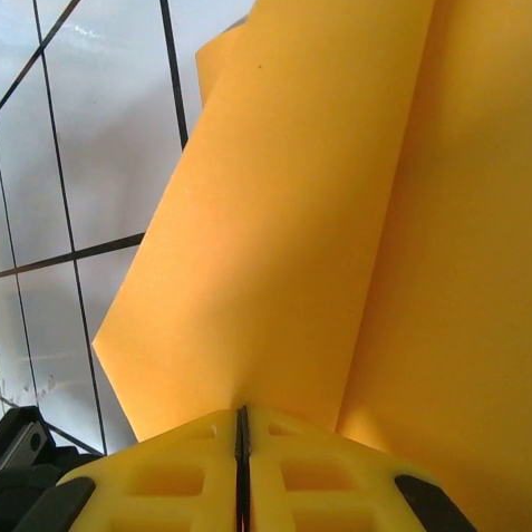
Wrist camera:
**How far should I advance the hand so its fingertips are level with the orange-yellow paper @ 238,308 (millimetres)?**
11 millimeters.

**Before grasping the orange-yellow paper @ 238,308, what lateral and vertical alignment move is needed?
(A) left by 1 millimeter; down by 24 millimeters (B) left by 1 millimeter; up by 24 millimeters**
B

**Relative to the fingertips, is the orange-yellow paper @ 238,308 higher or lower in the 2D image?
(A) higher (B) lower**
A

